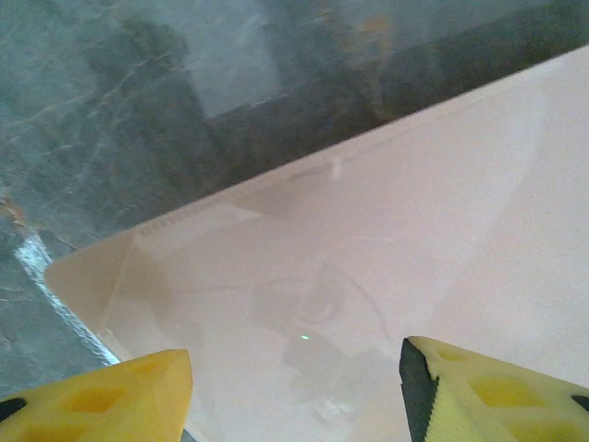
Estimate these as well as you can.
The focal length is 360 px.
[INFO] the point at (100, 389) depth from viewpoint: 7.0 cm
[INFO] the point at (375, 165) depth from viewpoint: 15.3 cm
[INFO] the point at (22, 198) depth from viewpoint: 12.3 cm
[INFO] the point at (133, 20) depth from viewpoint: 11.5 cm
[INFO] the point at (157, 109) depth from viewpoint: 12.7 cm
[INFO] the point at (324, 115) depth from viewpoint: 15.0 cm
